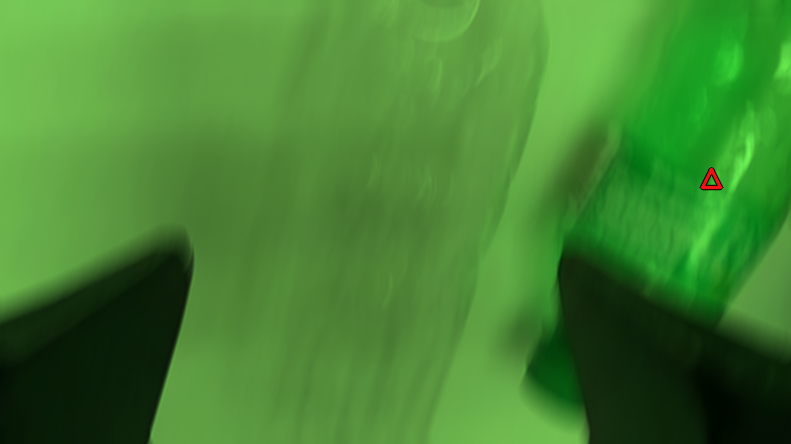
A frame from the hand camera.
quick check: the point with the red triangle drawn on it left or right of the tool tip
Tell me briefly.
For the point with the red triangle drawn on it, it's right.

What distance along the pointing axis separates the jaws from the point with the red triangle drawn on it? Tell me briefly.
Still 4.5 centimetres.

